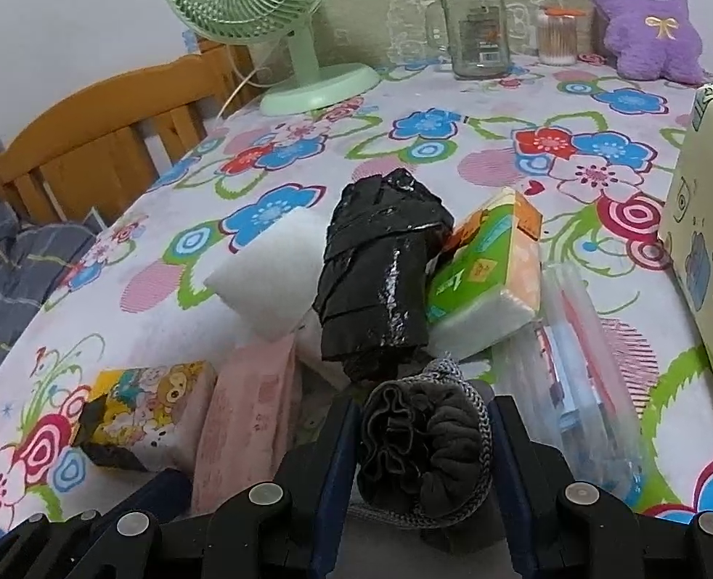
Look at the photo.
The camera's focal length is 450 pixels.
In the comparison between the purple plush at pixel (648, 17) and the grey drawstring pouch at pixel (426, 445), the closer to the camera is the grey drawstring pouch.
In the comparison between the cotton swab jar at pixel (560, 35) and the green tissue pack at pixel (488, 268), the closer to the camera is the green tissue pack.
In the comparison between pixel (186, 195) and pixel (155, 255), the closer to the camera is pixel (155, 255).
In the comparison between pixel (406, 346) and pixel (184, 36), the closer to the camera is pixel (406, 346).
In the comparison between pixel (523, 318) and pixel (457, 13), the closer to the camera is pixel (523, 318).
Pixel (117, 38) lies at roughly 68.6 cm from the camera.
